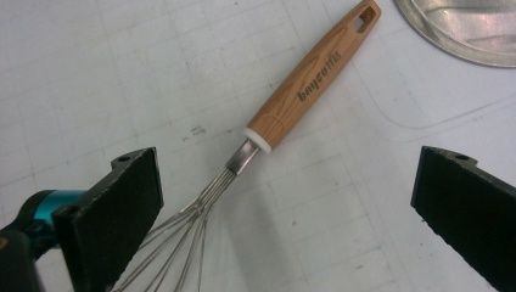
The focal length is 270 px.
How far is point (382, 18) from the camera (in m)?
0.177
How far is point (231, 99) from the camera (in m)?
0.172
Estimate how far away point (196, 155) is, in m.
0.166
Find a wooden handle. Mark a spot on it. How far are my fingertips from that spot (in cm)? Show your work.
Where the fingertips would meet: at (279, 161), depth ≈ 11.2 cm
Wooden handle: at (307, 82), depth ≈ 15.1 cm
Ahead = object depth - fingertip depth = 15.1 - 11.2 = 3.9 cm
Right of the fingertips ≈ 1.9 cm
Down from the fingertips ≈ -4.3 cm
Straight-line distance = √(ahead² + right² + down²) = √(3.9² + 1.9² + (-4.3)²) = 6.1 cm
